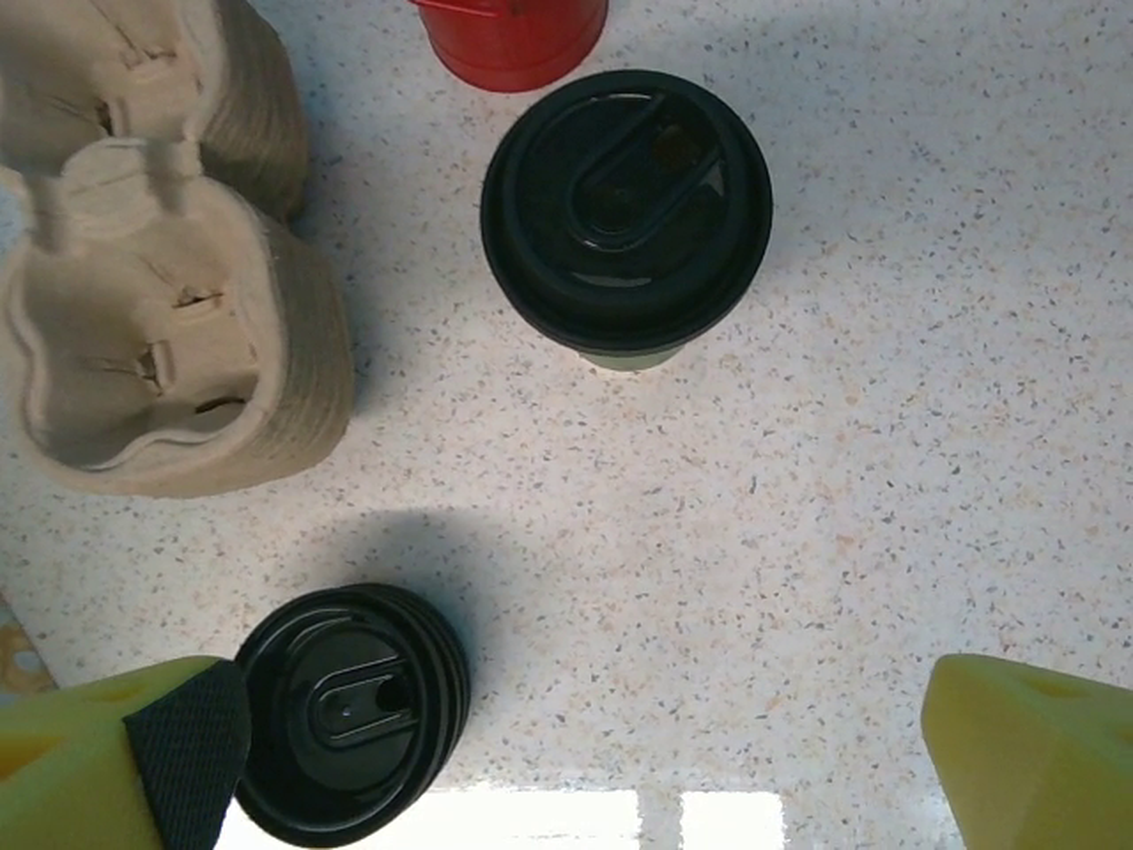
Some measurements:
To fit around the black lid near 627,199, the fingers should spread 8.7 cm.
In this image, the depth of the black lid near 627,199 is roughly 20.0 cm.
